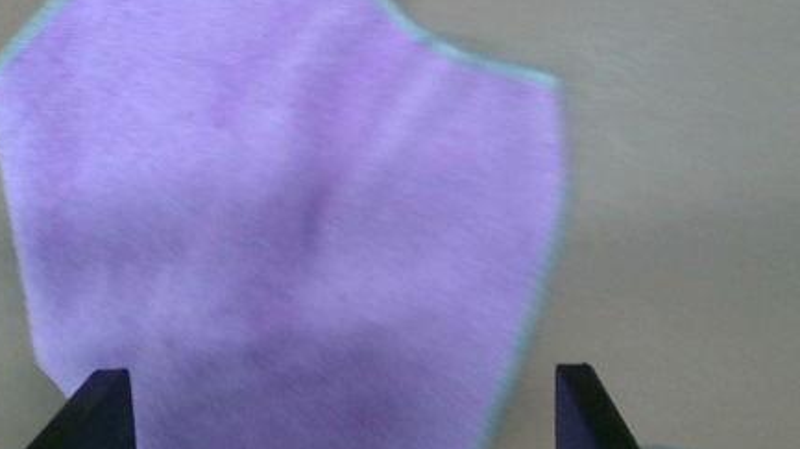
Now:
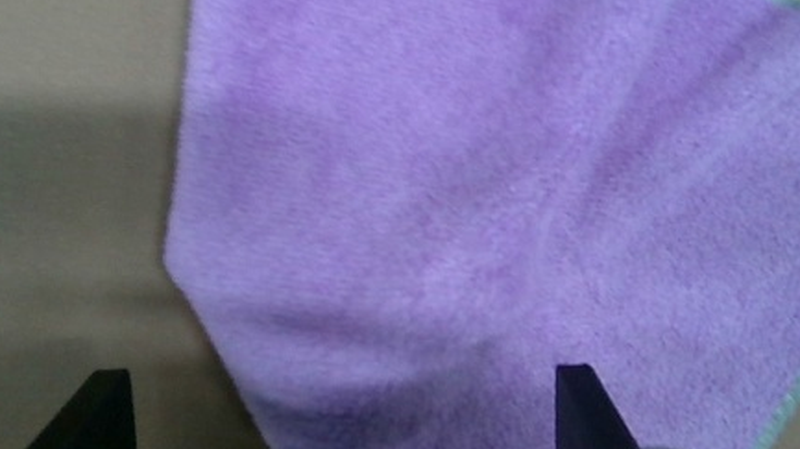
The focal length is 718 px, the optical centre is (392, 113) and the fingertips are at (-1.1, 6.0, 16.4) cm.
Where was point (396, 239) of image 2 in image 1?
[172, 305]
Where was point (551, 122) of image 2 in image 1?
[267, 188]
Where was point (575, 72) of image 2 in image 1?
[277, 145]
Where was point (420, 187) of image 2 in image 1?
[182, 264]
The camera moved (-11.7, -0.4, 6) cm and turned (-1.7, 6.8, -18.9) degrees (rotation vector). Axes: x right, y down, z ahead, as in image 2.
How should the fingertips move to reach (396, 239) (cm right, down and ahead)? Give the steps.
Match in image 1: (172, 305)
Lens distortion: small
Corrected for the turn = (172, 305) rotated by (1.7, -6.8, 18.9) degrees = (28, 192)
Disparity in x = 28 - 396 = -368 px
Pixels from centre = 28 - 392 = -364 px
Depth = (focal length * move right - pixels from centre * move ahead) / disparity = (718 * (-11.7) - (-364) * 6) / (-368) = (-8400.6 - (-2184)) / (-368) = -6216.6 / (-368) = 16.9 cm
Right of the camera = (x - centre x) * depth / focal length = (396 - 392) * 16.9 / 718 = 0.1 cm
Down from the camera = (y - centre y) * depth / focal length = (239 - 113) * 16.9 / 718 = 3.0 cm
From the fingertips = (right, down, depth) - fingertips = (0.1, 3.0, 16.9) - (-1.1, 6.0, 16.4) = (1.2, -3.0, 0.5) cm
Between the fingers? no
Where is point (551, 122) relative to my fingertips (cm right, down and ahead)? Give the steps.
Match in image 1: (267, 188)
Lens distortion: small
Corrected for the turn = (267, 188) rotated by (1.7, -6.8, 18.9) degrees = (164, 109)
Disparity in x = 164 - 551 = -387 px
Pixels from centre = 164 - 392 = -228 px
Depth = (focal length * move right - pixels from centre * move ahead) / disparity = (718 * (-11.7) - (-228) * 6) / (-387) = (-8400.6 - (-1368)) / (-387) = -7032.6 / (-387) = 18.2 cm
Right of the camera = (x - centre x) * depth / focal length = (551 - 392) * 18.2 / 718 = 4.0 cm
Down from the camera = (y - centre y) * depth / focal length = (122 - 113) * 18.2 / 718 = 0.2 cm
From the fingertips = (right, down, depth) - fingertips = (4.0, 0.2, 18.2) - (-1.1, 6.0, 16.4) = (5.1, -5.8, 1.8) cm
Between the fingers? no
